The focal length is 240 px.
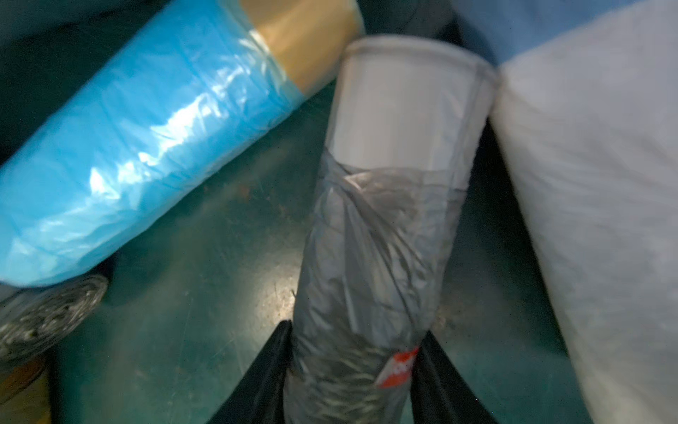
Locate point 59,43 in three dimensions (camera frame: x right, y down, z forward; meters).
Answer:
(-0.133, -0.071, 0.113)

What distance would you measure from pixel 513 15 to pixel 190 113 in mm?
94

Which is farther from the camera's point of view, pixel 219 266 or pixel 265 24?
pixel 219 266

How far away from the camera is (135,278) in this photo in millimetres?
122

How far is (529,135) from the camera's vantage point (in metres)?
0.07

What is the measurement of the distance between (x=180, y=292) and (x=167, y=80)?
9.5 centimetres

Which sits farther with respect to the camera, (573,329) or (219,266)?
(219,266)

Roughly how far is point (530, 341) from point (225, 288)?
14.0 cm

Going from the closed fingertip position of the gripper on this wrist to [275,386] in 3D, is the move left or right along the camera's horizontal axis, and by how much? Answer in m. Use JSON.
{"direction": "left", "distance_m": 0.022}

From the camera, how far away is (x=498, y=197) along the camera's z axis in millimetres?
98

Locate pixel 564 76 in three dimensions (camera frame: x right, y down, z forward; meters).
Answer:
(0.057, -0.029, 0.059)

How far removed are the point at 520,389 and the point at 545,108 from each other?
0.367 feet

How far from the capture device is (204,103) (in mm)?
73

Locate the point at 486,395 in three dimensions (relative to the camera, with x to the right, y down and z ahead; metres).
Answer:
(0.067, 0.081, 0.107)

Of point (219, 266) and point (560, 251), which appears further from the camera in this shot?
point (219, 266)

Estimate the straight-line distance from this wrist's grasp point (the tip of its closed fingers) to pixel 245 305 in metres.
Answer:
0.06

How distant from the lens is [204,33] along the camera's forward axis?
6.7cm

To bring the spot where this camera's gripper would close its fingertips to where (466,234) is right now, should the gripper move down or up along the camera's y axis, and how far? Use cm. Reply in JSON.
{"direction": "up", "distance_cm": 3.9}

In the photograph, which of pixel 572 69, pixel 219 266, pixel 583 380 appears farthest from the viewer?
pixel 219 266

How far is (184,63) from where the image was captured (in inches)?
2.74

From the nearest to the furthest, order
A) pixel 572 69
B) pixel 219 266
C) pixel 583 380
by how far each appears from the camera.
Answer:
pixel 572 69 < pixel 583 380 < pixel 219 266

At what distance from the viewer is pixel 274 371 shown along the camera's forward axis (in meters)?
0.07

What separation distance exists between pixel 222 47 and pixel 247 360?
0.13 meters

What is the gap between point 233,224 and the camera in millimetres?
113

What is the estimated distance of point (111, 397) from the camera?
132 millimetres

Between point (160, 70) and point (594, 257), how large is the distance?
0.438 feet

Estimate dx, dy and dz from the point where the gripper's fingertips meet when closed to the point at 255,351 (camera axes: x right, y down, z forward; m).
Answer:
(-0.046, 0.018, 0.024)
